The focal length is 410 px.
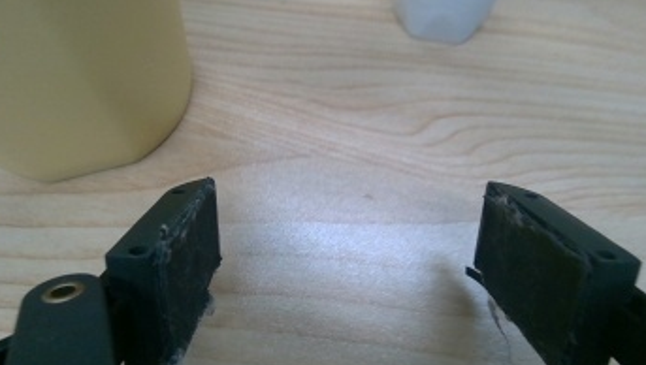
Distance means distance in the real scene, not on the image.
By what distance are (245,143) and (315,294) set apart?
0.175ft

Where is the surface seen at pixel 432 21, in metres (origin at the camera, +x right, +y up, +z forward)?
(0.040, 0.058, 0.151)

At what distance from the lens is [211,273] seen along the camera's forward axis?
10.2 centimetres

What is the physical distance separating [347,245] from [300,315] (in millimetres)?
23

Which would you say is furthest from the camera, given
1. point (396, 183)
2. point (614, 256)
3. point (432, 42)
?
point (432, 42)

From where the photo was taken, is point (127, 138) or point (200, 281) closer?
point (200, 281)

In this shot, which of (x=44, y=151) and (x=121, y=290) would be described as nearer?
(x=121, y=290)

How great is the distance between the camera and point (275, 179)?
4.92 inches

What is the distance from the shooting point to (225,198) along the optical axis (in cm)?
12.1

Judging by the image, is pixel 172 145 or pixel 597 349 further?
pixel 172 145

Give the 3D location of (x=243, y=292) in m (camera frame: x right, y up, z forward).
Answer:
(-0.021, -0.029, 0.108)

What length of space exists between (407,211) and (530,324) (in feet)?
0.160

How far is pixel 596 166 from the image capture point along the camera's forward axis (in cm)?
13.0

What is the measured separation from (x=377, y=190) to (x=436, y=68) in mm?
56

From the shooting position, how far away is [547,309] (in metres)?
0.073

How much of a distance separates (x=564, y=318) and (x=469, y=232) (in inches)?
1.96

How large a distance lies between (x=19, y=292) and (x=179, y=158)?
0.056 metres

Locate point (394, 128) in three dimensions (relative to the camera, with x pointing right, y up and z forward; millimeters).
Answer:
(23, 18, 136)

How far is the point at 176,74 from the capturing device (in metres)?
0.121

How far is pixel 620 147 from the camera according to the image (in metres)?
0.134

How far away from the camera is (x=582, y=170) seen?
130mm

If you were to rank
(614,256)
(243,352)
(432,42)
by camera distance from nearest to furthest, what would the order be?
1. (614,256)
2. (243,352)
3. (432,42)

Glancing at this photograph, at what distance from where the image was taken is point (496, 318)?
106 millimetres
